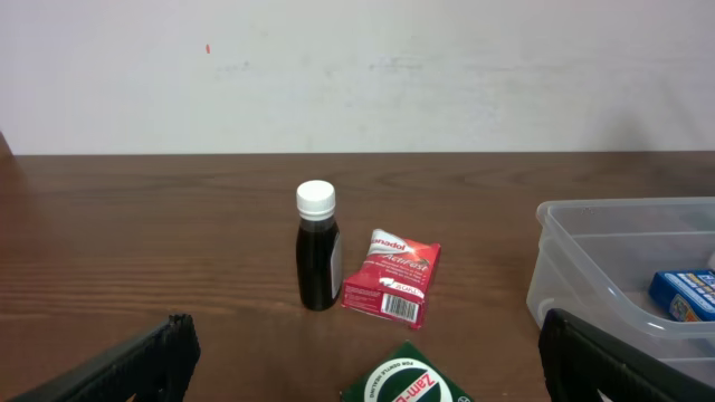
Compared with the bottle at pixel x=318, y=256, the container at pixel x=615, y=240 sits to the right in the photo.
Sideways direction for the blue box at pixel x=682, y=290 to reach alignment with the gripper, in image terms: left.
